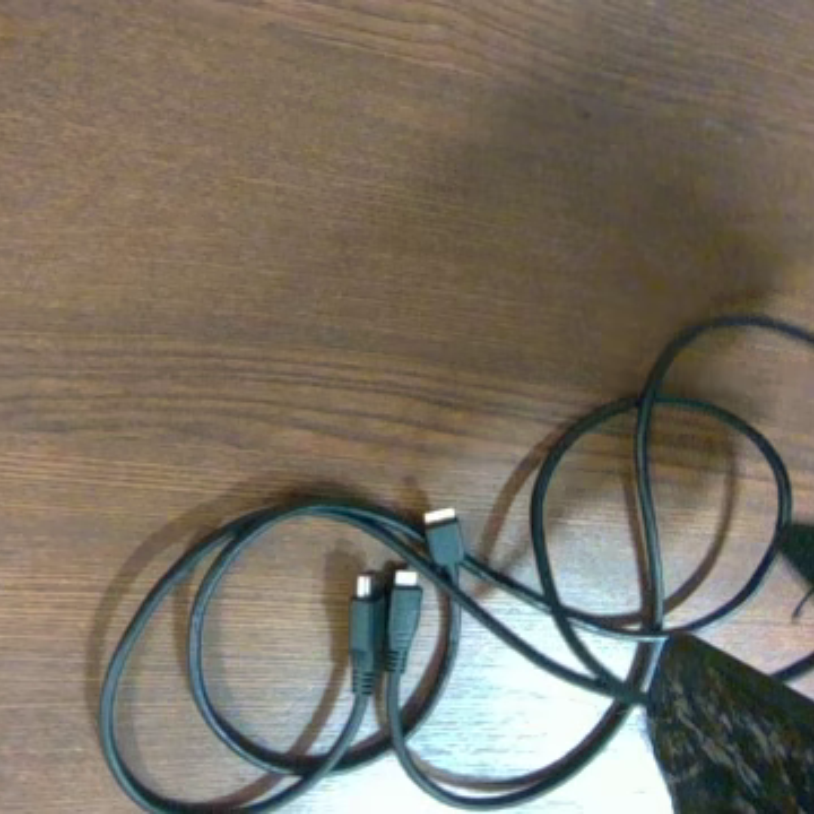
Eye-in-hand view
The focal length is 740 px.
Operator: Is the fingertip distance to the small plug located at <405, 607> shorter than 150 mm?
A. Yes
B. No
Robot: B.
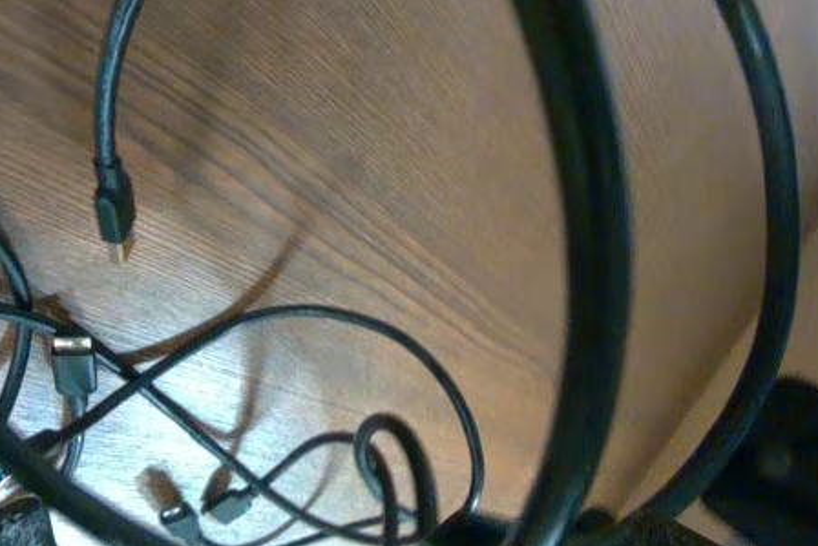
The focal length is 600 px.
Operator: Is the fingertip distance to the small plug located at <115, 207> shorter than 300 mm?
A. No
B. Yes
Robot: B.
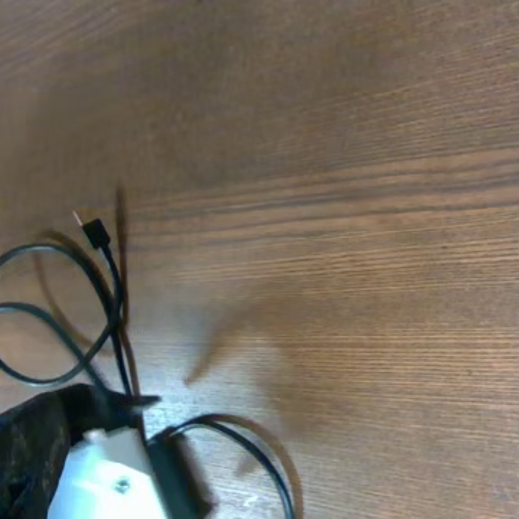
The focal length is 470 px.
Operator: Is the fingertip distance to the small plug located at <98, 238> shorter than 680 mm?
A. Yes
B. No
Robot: A.
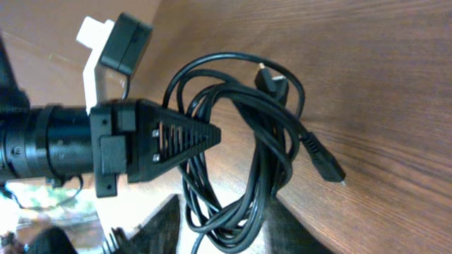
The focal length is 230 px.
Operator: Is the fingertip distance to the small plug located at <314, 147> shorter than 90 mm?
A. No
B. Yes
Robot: A.
